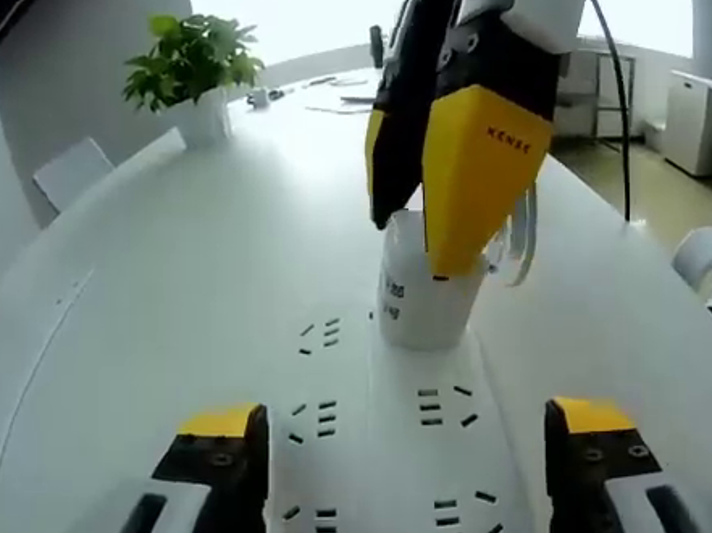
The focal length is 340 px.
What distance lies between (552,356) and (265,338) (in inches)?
6.63

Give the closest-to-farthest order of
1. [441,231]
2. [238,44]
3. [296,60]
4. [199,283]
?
[441,231], [199,283], [238,44], [296,60]

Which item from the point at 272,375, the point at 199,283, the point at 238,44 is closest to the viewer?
the point at 272,375

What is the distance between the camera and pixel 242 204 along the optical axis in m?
0.385

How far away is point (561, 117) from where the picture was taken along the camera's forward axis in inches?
76.44

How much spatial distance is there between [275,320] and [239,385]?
5.2 cm

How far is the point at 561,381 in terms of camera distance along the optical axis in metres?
0.139

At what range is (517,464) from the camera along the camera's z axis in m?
0.116

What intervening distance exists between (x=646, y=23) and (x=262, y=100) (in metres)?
2.869

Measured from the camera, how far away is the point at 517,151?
0.077 m

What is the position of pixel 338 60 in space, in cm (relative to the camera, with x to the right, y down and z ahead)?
(-14.5, -128.0, 186.5)

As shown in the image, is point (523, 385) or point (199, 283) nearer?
point (523, 385)

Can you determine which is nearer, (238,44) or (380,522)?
(380,522)

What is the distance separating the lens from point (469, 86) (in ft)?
0.238

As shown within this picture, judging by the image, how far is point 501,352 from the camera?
16.3 cm

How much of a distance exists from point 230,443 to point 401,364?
85 millimetres

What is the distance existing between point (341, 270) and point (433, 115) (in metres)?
0.170

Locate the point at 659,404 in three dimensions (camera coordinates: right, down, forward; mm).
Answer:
(144, 72, 107)

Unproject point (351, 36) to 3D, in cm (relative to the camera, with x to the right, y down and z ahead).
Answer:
(-7.4, -146.7, 183.9)

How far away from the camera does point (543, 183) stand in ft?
0.935

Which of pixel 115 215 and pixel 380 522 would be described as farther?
pixel 115 215

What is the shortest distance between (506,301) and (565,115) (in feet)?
8.139

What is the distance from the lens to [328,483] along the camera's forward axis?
10.9 centimetres
